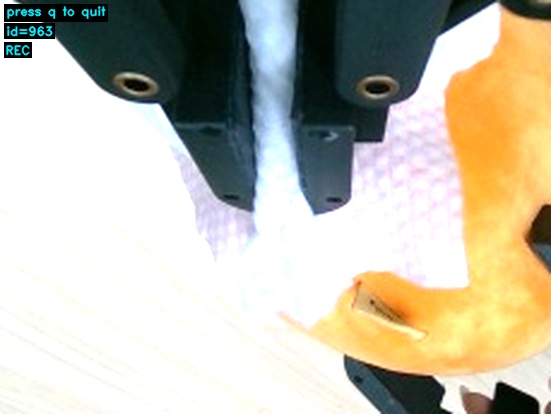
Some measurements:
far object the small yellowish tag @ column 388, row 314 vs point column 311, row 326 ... Point column 311, row 326.
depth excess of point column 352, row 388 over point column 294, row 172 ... 24.8 centimeters.
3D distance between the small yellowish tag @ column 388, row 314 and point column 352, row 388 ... 24.6 centimeters.
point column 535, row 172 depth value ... 12.3 centimeters.
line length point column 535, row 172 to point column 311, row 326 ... 7.2 centimeters.
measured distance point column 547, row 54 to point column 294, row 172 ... 6.7 centimeters.
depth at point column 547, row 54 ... 11.2 centimeters.
